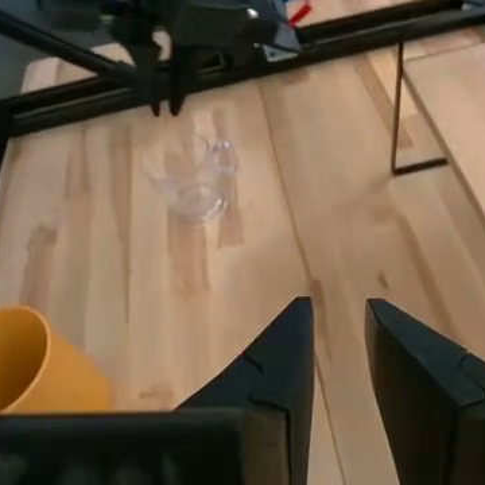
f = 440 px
**Figure out the distance from the fingertips to the cup near [8, 369].**
36.1 cm

